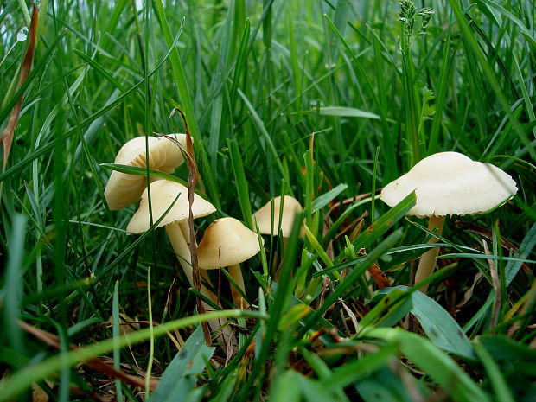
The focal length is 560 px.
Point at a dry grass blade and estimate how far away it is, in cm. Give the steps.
Location: (190, 218)
Edge pixels: (180, 109), (207, 344)
Size in pixels = √((207 − 180)² + (344 − 109)²) = 237 px
Real size ≈ 6.7 cm
Depth = focal length × real size ÷ size in pixels = 560 × 6.7 ÷ 237 = 15.8 cm
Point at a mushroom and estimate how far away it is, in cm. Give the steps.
Location: (449, 194)
Edge pixels: (409, 214), (497, 168)
Size in pixels = √((497 − 409)² + (214 − 168)²) = 99 px
Real size ≈ 2.9 cm
Depth = focal length × real size ÷ size in pixels = 560 × 2.9 ÷ 99 = 16.4 cm
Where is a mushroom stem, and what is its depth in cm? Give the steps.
Location: (189, 273)
Edge pixels: (169, 224), (226, 344)
Size in pixels = √((226 − 169)² + (344 − 224)²) = 133 px
Real size ≈ 4.5 cm
Depth = focal length × real size ÷ size in pixels = 560 × 4.5 ÷ 133 = 18.9 cm
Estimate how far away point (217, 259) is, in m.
0.18
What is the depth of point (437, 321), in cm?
13.9
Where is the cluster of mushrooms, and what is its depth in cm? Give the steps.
Location: (239, 241)
Edge pixels: (111, 207), (516, 189)
Size in pixels = √((516 − 111)² + (207 − 189)²) = 405 px
Real size ≈ 12.9 cm
Depth = focal length × real size ÷ size in pixels = 560 × 12.9 ÷ 405 = 17.8 cm
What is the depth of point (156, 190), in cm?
18.1
